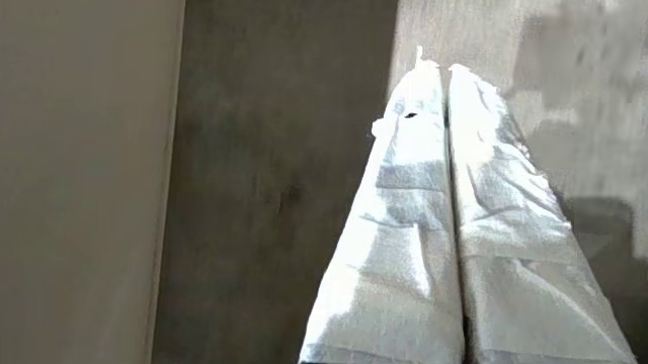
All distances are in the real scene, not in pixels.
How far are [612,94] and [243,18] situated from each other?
0.309 metres

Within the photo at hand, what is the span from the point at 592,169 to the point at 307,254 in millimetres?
249

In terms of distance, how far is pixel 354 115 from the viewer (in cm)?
54.1

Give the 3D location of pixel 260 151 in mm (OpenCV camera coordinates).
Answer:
(-52, -27, 554)

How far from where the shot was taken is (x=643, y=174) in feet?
1.716

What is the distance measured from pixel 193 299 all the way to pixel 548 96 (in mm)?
345

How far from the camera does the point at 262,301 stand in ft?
1.895

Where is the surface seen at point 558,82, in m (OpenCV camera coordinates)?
(0.192, -0.081, 0.517)

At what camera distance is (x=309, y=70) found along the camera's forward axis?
1.764 ft

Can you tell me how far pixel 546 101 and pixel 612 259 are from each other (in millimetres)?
145

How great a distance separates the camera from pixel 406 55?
0.526 meters

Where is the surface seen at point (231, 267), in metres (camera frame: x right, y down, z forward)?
(-0.077, 0.071, 0.575)

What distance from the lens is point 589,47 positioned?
50.9cm

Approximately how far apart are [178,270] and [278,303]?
90 millimetres

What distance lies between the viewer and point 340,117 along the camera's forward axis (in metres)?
0.542

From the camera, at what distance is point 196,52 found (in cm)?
54.4

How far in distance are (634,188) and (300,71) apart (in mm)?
294

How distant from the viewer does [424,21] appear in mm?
521
